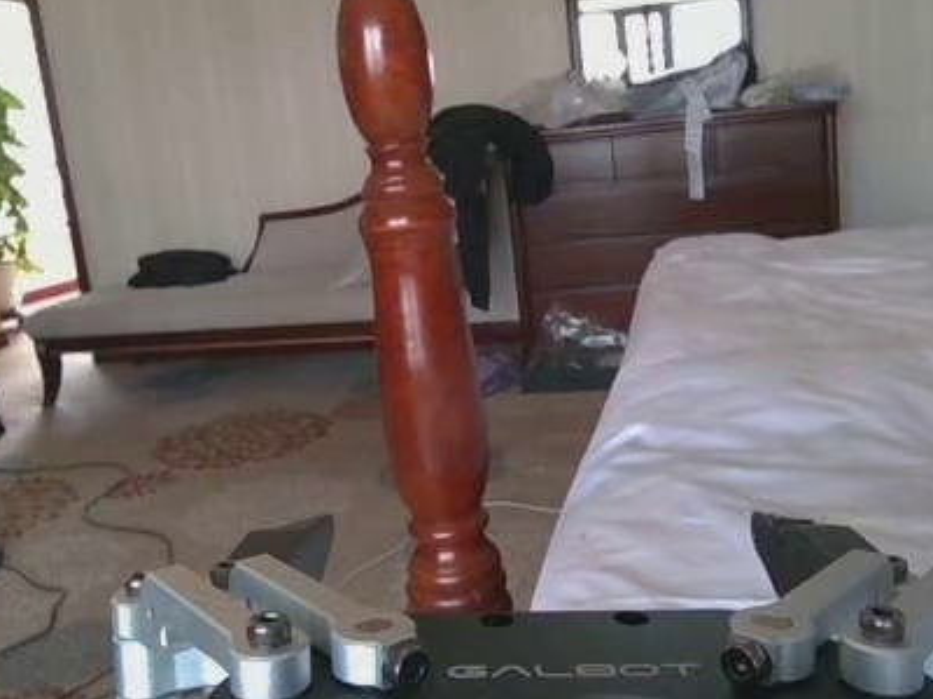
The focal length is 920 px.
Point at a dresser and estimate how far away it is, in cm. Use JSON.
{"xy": [619, 206], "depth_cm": 332.5}
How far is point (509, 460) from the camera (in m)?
2.565
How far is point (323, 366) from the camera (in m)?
3.832
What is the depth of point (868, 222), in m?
3.633
